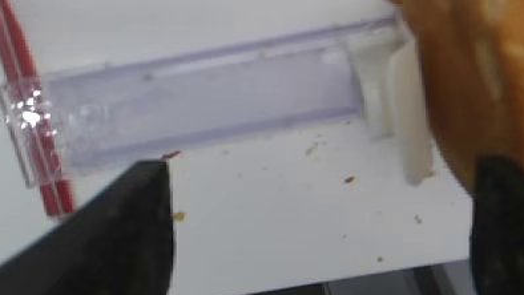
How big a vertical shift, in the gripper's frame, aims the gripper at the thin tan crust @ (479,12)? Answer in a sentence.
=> Jog 2.5 cm up.
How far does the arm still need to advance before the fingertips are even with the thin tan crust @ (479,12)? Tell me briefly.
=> About 3.9 cm.
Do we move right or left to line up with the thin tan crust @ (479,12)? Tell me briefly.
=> Right, judging by the image.
